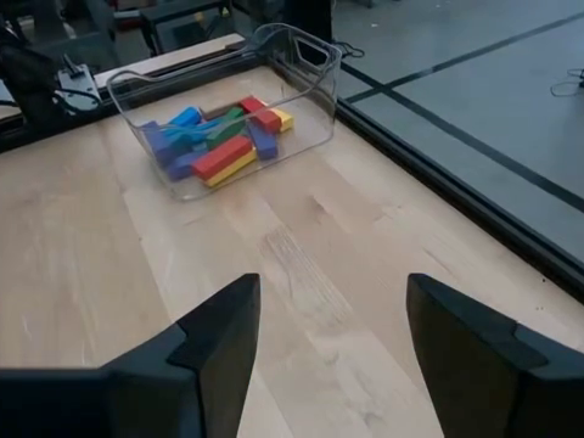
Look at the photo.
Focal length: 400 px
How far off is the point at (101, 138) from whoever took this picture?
Around 0.59 m.

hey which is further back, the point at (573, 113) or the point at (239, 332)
I think the point at (573, 113).

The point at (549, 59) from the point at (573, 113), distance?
0.66 m

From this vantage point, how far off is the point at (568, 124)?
It's 1.91 m away.

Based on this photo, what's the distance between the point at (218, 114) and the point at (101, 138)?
It's about 0.19 m.

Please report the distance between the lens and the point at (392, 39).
The depth is 2.88 m.

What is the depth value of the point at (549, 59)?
Somewhere near 2.41 m.

